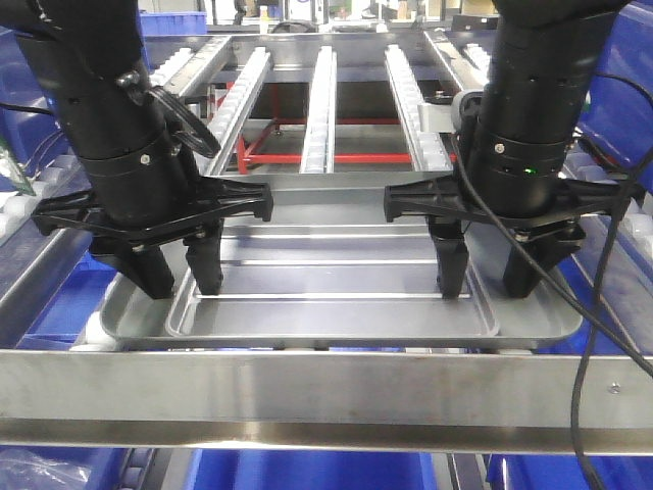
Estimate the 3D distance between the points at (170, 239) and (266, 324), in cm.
9.2
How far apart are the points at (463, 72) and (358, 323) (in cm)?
62.5
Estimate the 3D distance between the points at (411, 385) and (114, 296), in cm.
23.1
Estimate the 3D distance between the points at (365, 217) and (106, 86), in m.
0.29
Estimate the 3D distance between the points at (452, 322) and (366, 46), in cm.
92.3
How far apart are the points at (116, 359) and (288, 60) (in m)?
0.97
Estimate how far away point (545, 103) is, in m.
0.28
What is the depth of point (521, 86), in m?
0.28
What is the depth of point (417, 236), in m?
0.46
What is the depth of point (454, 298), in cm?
38.5
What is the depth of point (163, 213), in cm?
32.0
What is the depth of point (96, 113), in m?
0.27
